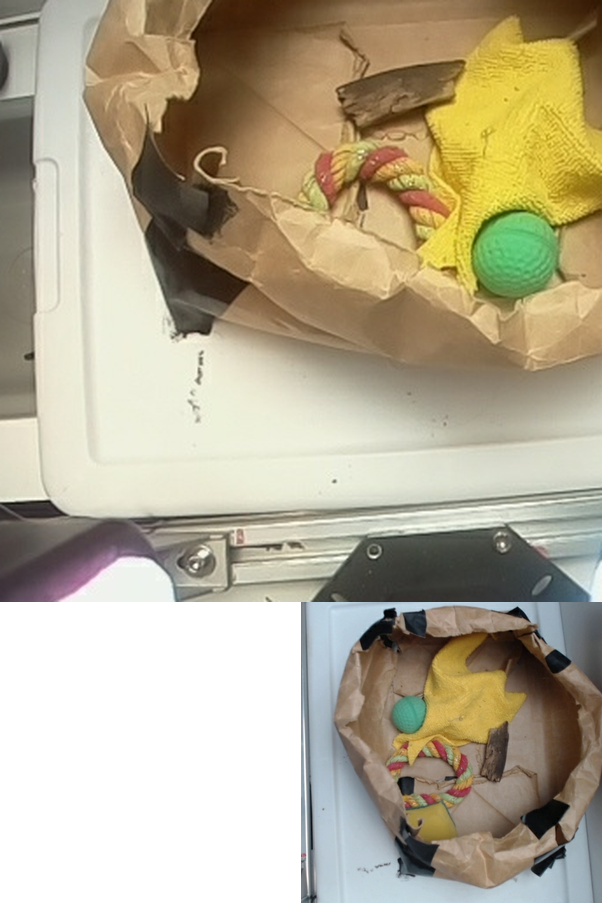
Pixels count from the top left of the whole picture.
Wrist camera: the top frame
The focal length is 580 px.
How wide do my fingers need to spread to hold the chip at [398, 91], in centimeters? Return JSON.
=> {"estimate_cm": 2.1}
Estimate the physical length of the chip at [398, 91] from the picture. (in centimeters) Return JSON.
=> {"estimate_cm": 6.3}
